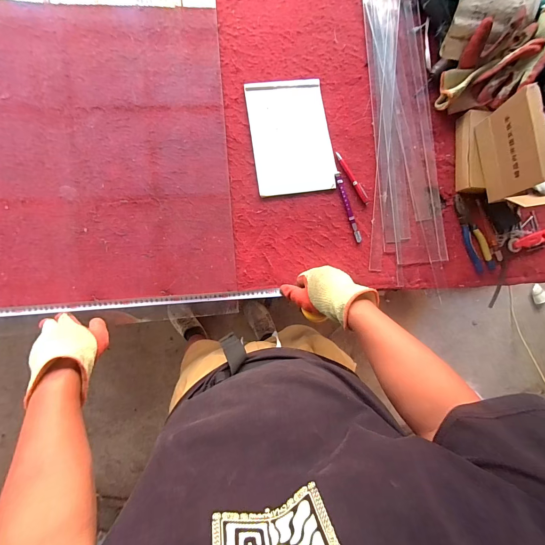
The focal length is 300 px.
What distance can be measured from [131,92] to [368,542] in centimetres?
80.9

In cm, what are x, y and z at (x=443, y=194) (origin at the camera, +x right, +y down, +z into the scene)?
(41.9, -19.3, 70.2)

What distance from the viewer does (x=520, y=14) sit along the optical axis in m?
0.602

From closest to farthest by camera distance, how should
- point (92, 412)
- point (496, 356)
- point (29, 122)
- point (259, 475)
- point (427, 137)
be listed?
point (259, 475) → point (29, 122) → point (427, 137) → point (92, 412) → point (496, 356)

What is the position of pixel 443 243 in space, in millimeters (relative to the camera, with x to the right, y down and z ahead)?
(412, -72, 695)

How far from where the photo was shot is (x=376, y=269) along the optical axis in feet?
2.234

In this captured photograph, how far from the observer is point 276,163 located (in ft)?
2.194

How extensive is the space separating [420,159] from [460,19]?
30.2cm

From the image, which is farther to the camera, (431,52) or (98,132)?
(431,52)

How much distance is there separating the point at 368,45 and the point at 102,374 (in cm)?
161.3

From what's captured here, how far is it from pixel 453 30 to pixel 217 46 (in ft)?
1.760

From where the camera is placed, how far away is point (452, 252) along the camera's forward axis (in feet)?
2.283

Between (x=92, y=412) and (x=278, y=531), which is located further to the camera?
(x=92, y=412)

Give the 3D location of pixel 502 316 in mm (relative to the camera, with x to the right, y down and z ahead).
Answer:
(1321, 247, 1658)

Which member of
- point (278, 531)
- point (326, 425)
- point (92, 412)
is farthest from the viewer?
point (92, 412)

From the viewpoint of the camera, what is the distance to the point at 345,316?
522 millimetres

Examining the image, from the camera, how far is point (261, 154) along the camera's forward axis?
66.5cm

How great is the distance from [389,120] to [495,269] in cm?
44.7

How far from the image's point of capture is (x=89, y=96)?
25.13 inches

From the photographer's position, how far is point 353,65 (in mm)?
696

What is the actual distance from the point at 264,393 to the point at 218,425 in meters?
0.060

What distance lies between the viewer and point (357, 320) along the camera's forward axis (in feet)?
1.656

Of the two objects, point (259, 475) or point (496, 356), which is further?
point (496, 356)
